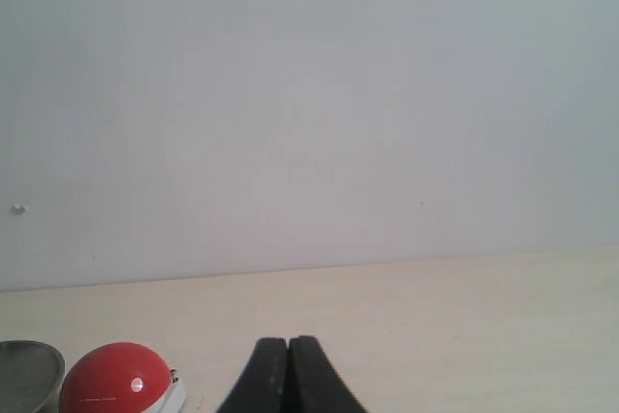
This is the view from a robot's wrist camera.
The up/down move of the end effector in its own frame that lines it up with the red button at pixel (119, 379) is 7.1 inches down.
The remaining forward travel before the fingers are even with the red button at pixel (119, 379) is 9.7 inches.
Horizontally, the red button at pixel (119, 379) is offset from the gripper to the left.
